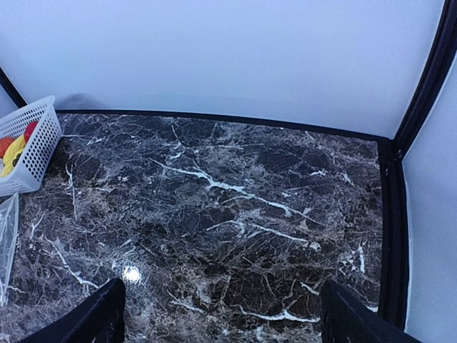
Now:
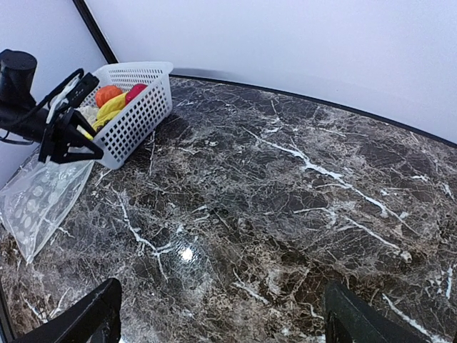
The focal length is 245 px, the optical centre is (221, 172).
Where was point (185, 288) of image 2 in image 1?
[132, 315]
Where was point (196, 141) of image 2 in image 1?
[109, 179]
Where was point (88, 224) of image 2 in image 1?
[34, 277]
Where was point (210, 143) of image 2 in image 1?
[122, 178]
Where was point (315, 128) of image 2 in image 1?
[215, 147]
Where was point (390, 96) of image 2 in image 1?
[281, 102]
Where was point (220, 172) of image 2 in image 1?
[136, 205]
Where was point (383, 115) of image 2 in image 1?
[278, 119]
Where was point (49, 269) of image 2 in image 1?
[12, 328]
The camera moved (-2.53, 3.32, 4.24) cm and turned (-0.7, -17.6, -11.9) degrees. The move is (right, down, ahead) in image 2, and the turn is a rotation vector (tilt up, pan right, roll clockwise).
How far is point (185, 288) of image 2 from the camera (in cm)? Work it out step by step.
Same point in image 1: (132, 315)
Lens distortion: too large to triangulate
Estimated depth ~ 28.2 cm
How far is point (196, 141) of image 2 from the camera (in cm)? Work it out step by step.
Same point in image 1: (109, 179)
Lens distortion: too large to triangulate
Estimated depth ~ 44.7 cm
